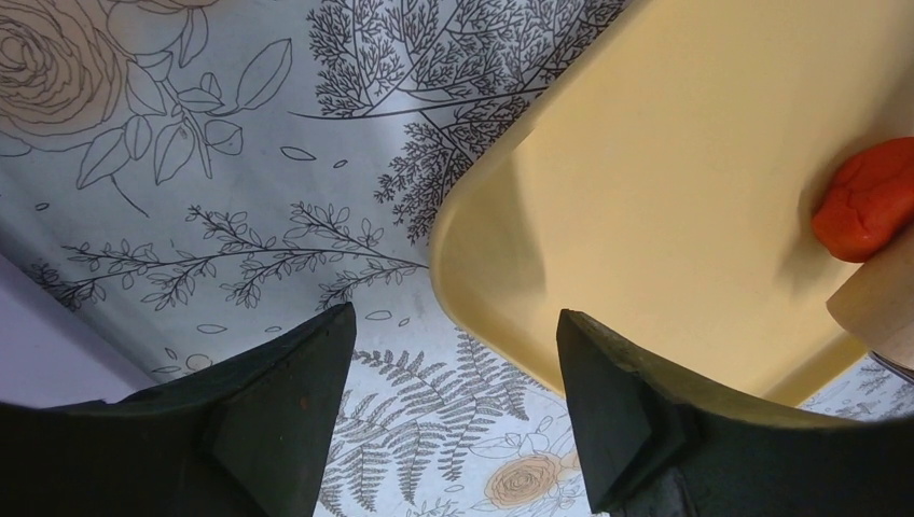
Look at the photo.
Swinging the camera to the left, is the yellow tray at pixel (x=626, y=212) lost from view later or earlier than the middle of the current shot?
Earlier

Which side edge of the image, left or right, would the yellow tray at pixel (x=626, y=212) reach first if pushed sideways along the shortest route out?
Right

